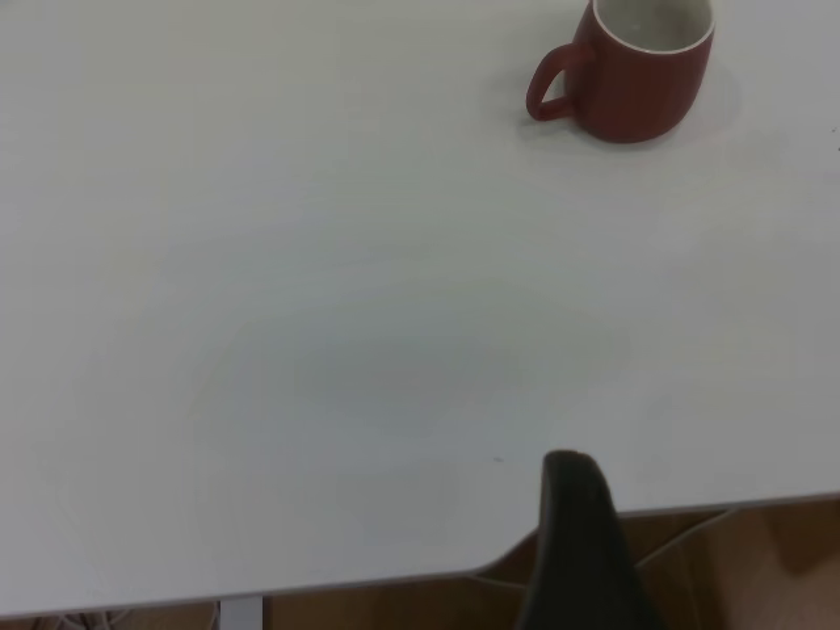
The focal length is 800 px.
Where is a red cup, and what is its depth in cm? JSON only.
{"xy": [633, 68], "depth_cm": 50.4}
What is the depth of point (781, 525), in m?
1.50
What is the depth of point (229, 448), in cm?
48.7
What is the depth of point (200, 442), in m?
0.49
